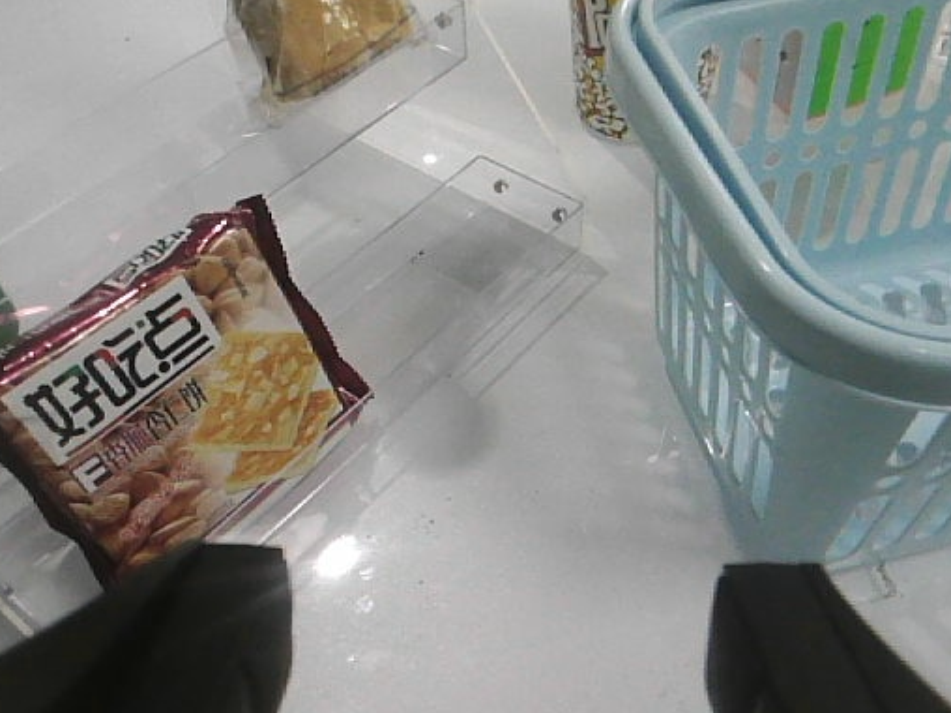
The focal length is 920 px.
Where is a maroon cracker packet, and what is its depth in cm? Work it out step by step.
Location: (188, 388)
Endpoints: (24, 485), (312, 306)
Apparent size = √((312 − 24)² + (485 − 306)²) = 339 px
Actual size ≈ 13.8 cm
Depth = focal length × actual size ÷ apparent size = 920 × 13.8 ÷ 339 = 37.5 cm
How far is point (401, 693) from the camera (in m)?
0.381
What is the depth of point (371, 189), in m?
0.590
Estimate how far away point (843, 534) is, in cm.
36.9
